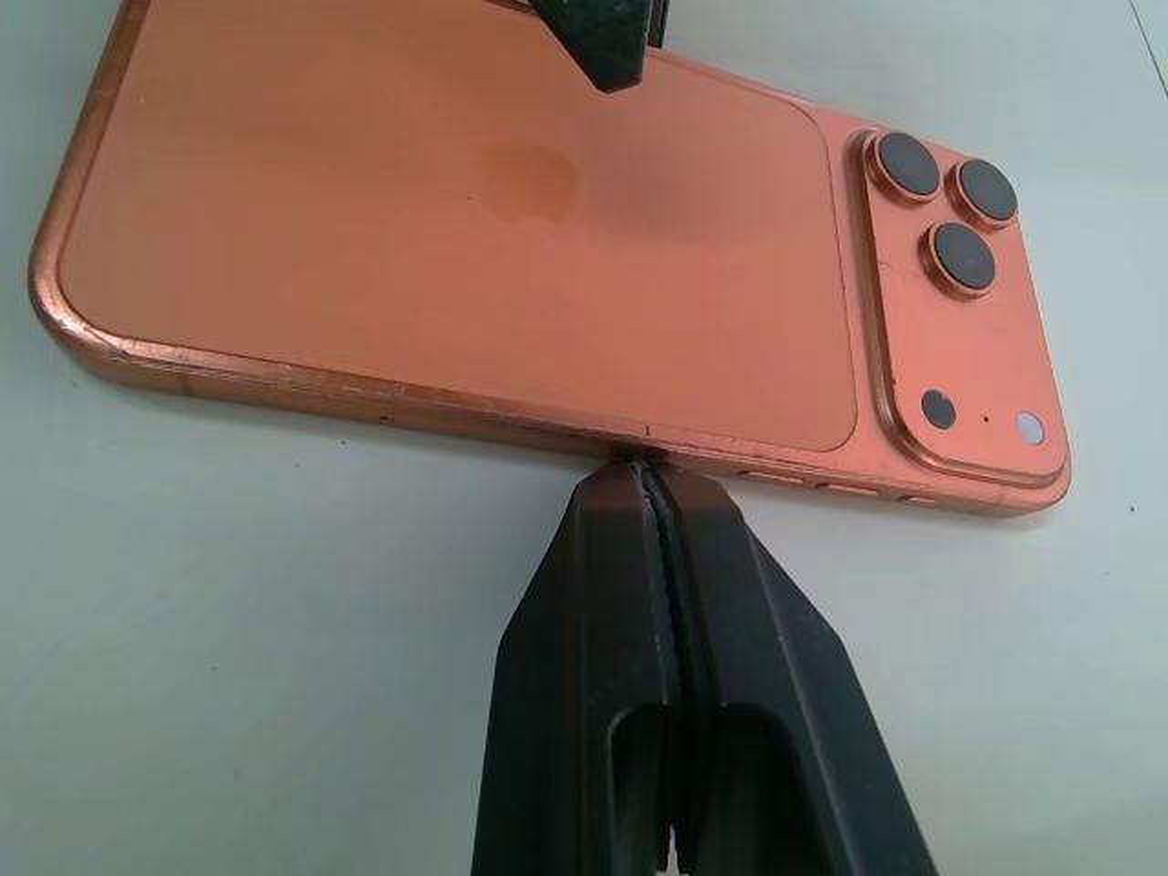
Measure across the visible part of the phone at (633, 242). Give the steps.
Physical span ≈ 14.9 cm
Endpoints: (68, 157), (1037, 303)
Span in pixels = sqrt((1037 - 68)^2 + (303 - 157)^2) = 980 px
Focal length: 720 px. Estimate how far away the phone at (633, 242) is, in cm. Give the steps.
Distance = focal length * physical span / span in pixels = 720 * 14.9 / 980 = 10.9 cm
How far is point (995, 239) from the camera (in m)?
0.130
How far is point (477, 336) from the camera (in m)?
0.091
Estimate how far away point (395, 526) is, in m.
0.092
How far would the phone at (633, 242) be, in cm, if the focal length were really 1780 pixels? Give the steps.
Distance = focal length * physical span / span in pixels = 1780 * 14.9 / 980 = 27.1 cm
